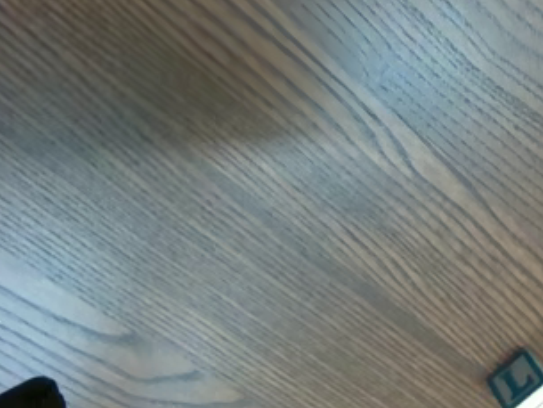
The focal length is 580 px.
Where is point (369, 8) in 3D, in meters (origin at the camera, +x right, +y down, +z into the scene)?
(0.042, -0.083, 0.242)

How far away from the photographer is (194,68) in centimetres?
25.0

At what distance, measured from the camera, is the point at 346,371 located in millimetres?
309

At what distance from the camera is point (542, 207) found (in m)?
0.279

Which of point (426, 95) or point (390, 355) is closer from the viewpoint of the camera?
point (426, 95)

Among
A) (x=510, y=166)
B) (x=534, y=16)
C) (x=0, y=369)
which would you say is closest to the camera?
(x=534, y=16)

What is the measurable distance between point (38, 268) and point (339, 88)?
0.158 meters

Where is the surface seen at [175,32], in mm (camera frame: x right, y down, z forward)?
(-38, -69, 244)

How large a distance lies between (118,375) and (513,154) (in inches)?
8.84

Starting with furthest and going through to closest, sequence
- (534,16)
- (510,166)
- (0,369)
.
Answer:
(0,369), (510,166), (534,16)

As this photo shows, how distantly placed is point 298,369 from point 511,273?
124 mm

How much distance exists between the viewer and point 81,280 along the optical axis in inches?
11.12

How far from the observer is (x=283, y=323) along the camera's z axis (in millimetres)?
296

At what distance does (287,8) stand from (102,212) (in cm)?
12.1

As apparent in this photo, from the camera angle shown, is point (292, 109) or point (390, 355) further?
point (390, 355)

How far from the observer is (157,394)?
308mm

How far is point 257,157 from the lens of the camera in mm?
264

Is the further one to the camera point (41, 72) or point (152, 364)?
point (152, 364)

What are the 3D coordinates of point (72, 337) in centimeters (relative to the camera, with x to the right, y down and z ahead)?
(-9.4, 6.4, 29.3)

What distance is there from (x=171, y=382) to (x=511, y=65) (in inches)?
9.01

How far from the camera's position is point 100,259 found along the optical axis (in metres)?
0.279

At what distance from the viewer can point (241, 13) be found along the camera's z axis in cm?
24.2

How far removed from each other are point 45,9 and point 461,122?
0.593ft
